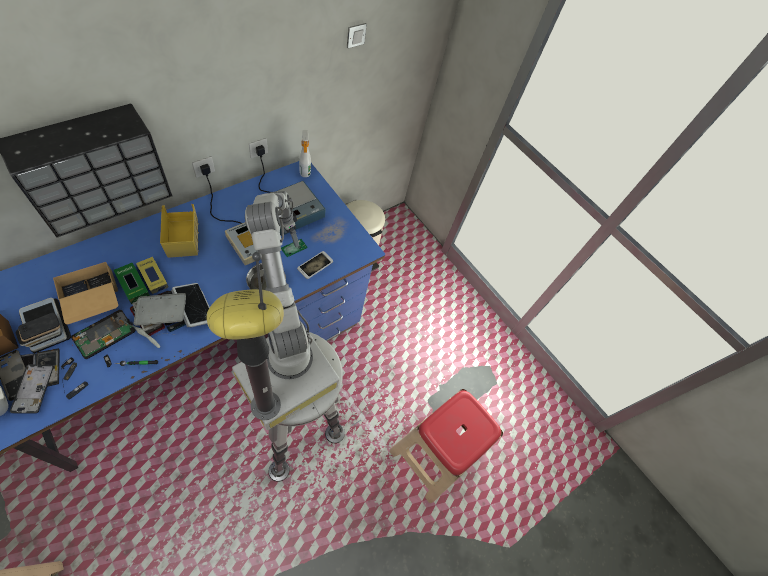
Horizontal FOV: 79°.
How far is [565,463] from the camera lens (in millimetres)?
2408

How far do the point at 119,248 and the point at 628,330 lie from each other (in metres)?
2.192

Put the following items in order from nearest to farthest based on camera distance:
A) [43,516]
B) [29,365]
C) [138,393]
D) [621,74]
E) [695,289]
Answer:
[29,365] → [621,74] → [695,289] → [43,516] → [138,393]

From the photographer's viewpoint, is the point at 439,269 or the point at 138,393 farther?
the point at 439,269

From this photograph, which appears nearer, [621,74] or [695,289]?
[621,74]

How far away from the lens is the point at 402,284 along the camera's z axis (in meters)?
2.835

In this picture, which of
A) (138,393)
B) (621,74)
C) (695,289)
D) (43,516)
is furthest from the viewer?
(138,393)

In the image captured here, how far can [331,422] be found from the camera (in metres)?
2.052

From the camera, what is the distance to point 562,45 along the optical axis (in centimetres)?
175.3

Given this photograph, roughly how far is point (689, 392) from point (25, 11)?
2648 millimetres

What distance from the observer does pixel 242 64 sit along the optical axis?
1676 millimetres

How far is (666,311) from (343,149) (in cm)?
166.0

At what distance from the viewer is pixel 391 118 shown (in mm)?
2422

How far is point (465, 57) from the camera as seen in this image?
2182 mm

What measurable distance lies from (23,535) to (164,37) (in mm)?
2036

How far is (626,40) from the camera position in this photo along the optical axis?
156.2 cm

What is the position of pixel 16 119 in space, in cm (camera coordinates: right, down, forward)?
(-109.2, -50.1, 137.4)

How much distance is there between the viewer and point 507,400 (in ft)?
8.341

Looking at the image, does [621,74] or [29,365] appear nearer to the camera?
[29,365]

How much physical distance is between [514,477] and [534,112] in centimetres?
174.5

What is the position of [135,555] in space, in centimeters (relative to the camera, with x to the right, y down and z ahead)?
(-104.1, 112.0, 193.7)

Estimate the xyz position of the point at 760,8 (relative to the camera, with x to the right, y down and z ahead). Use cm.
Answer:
(101.9, -75.6, 125.1)

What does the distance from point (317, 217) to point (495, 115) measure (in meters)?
0.980
